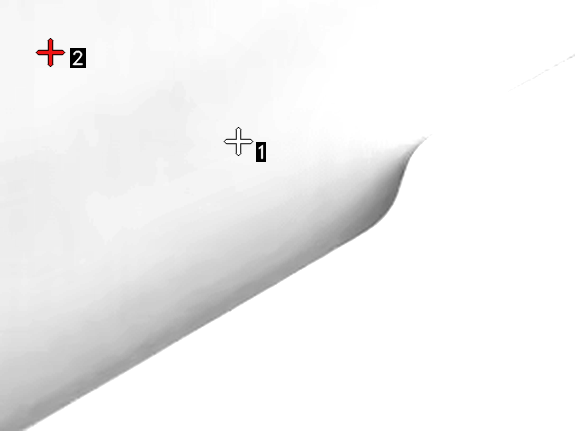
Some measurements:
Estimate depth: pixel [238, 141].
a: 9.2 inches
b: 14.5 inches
b: 14.5 inches
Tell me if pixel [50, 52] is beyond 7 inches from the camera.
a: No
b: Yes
b: Yes
